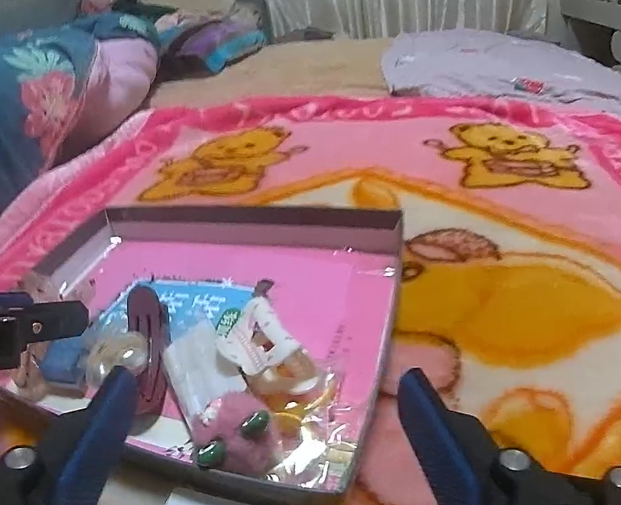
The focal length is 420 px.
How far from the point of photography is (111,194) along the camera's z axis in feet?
1.664

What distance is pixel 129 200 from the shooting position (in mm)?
484

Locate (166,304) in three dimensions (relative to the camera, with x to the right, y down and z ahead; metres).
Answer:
(-0.109, 0.039, 0.301)

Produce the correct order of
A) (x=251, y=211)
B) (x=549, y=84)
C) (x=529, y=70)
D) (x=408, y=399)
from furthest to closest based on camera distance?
(x=529, y=70)
(x=549, y=84)
(x=251, y=211)
(x=408, y=399)

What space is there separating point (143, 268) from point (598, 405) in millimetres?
372

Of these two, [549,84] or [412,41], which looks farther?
[412,41]

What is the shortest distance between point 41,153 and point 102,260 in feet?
0.927

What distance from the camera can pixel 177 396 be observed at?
218mm

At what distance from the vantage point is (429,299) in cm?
28.6

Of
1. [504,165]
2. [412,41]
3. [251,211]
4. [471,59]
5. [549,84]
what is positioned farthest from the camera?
[412,41]

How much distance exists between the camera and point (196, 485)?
6.76 inches

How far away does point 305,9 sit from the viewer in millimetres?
2359

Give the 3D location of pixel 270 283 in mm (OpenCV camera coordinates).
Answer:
(-31, 24, 317)

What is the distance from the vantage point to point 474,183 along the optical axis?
0.417 meters

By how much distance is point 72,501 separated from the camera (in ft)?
0.200

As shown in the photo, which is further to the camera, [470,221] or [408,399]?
[470,221]

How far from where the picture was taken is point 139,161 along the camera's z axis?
1.928ft

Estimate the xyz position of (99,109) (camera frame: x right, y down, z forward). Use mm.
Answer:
(-398, -281, 694)

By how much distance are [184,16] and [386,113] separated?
1623 millimetres

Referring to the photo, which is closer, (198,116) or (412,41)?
(198,116)

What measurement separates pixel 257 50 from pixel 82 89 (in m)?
1.046

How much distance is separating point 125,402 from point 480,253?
0.966 feet

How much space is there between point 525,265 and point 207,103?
2.609 feet
